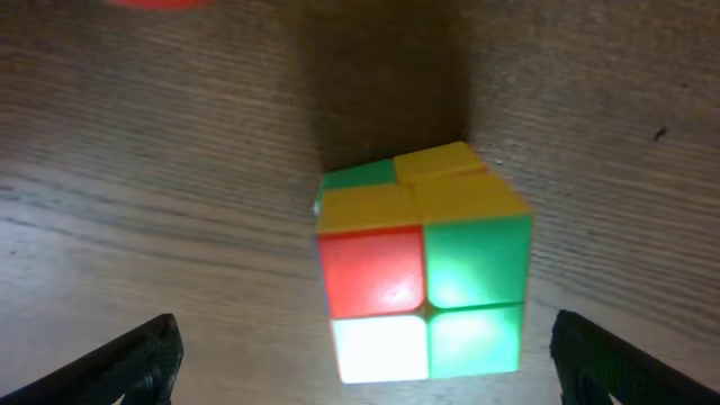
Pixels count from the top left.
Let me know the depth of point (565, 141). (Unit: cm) around 12.6 centimetres
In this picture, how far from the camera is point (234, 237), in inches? around 5.7 inches
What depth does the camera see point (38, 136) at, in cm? around 12.9 centimetres
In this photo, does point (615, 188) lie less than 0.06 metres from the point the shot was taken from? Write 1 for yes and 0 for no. 0
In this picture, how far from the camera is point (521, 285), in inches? around 3.5 inches
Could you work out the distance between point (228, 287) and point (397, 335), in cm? around 8.6 centimetres
